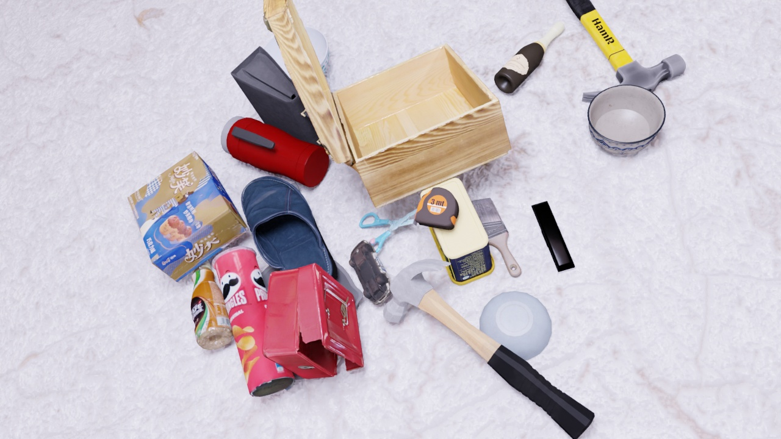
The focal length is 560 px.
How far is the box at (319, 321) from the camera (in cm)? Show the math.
Edges: (313, 264), (313, 378)
Physical size parallel to the image plane ~ 16.4 cm
Apparent size = 378 - 264 = 114 px
Distance = focal length * physical size / apparent size = 560 * 16.4 / 114 = 80.6 cm
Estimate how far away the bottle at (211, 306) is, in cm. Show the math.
Edges: (198, 268), (219, 349)
Physical size parallel to the image plane ~ 14.0 cm
Apparent size = sqrt((219 - 198)**2 + (349 - 268)**2) = 84 px
Distance = focal length * physical size / apparent size = 560 * 14.0 / 84 = 93.3 cm
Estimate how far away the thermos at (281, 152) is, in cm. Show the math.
Edges: (222, 130), (327, 171)
Physical size parallel to the image plane ~ 20.6 cm
Apparent size = sqrt((327 - 222)**2 + (171 - 130)**2) = 113 px
Distance = focal length * physical size / apparent size = 560 * 20.6 / 113 = 102.1 cm
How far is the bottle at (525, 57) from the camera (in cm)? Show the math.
Edges: (561, 23), (498, 89)
Physical size parallel to the image plane ~ 16.7 cm
Apparent size = sqrt((561 - 498)**2 + (89 - 23)**2) = 91 px
Distance = focal length * physical size / apparent size = 560 * 16.7 / 91 = 102.8 cm
